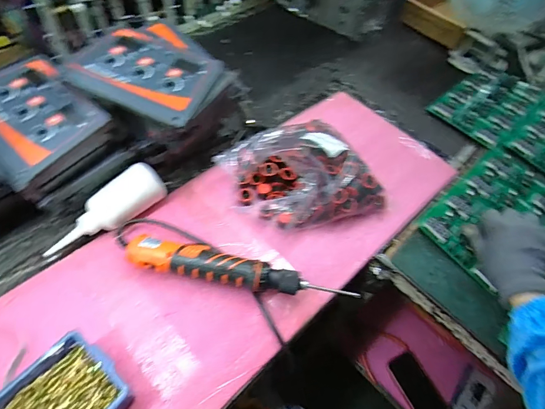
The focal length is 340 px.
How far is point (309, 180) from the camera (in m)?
0.473
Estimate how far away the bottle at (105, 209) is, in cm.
47.6
